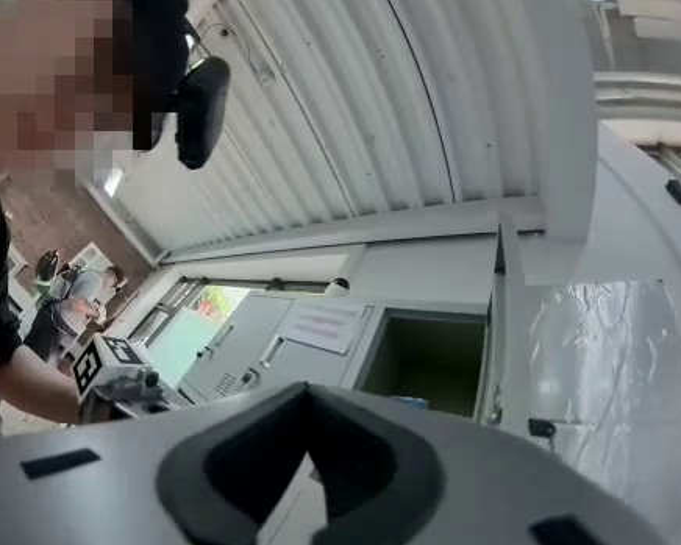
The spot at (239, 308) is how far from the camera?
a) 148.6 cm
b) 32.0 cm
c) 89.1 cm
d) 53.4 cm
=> c
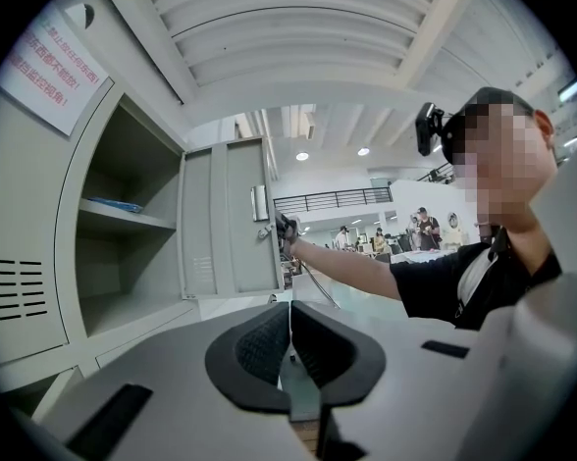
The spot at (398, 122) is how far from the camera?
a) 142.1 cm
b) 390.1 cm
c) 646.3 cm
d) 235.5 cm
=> b
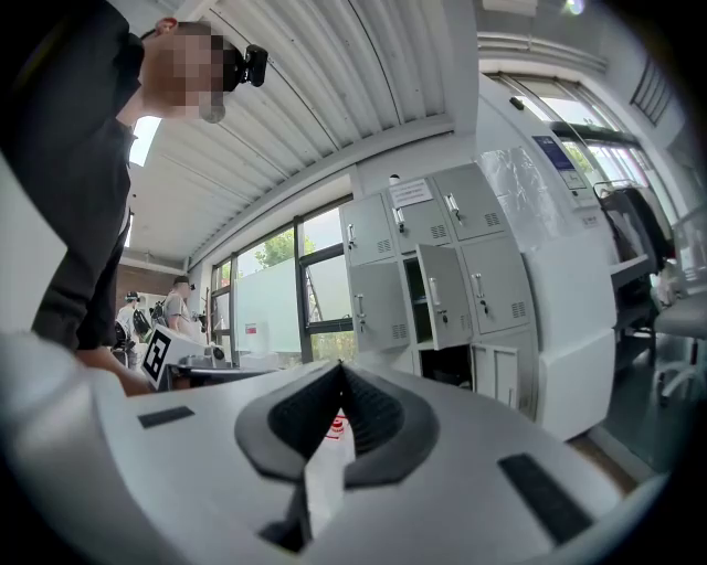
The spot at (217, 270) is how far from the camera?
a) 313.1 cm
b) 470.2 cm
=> a
